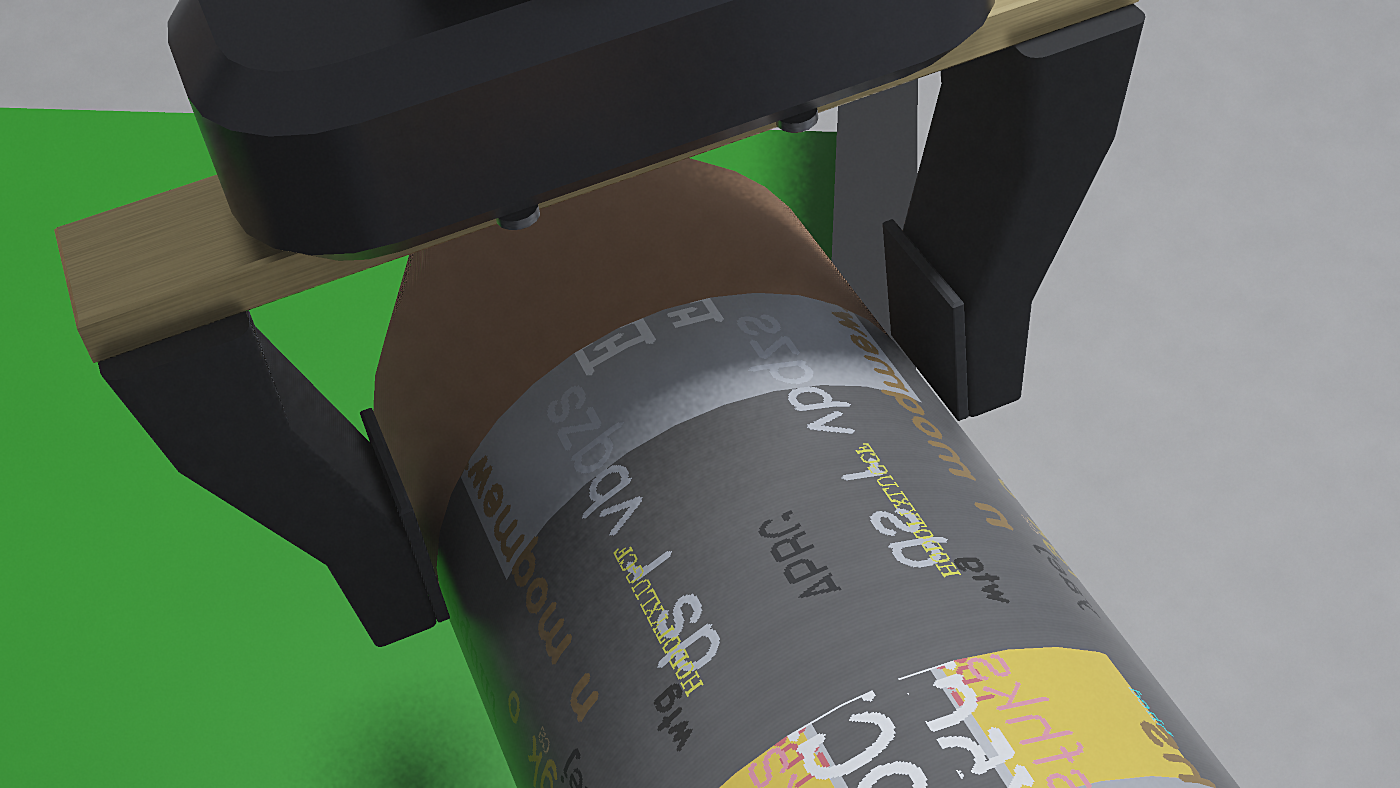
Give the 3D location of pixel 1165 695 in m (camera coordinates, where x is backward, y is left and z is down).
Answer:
(-0.209, -0.053, 0.034)

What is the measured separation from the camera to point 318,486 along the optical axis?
8.73 inches

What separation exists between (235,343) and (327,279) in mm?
12

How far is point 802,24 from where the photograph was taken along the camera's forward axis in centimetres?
19.6

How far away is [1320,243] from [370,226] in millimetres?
1778

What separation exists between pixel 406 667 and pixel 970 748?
1.422 ft

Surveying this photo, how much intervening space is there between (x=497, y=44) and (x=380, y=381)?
97 mm

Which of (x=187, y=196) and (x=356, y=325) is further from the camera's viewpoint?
(x=356, y=325)

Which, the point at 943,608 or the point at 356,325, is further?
the point at 356,325

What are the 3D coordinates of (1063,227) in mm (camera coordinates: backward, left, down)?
(-244, -48, -22)

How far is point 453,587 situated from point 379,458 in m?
0.02

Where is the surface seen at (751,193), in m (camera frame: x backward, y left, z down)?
(-0.273, -0.008, -0.030)

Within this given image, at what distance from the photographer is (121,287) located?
0.661ft

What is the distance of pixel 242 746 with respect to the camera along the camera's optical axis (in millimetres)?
583

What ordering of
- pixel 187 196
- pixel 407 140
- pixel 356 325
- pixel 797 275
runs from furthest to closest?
pixel 356 325 > pixel 797 275 > pixel 187 196 > pixel 407 140

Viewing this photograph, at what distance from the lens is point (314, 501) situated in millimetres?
223

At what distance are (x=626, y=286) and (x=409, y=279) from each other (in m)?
0.04

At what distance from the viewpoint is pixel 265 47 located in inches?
7.36

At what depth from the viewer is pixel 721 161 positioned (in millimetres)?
720

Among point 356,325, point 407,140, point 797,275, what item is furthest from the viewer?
point 356,325

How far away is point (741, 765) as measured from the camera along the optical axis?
7.54 inches

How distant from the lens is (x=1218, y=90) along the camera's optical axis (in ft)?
6.45
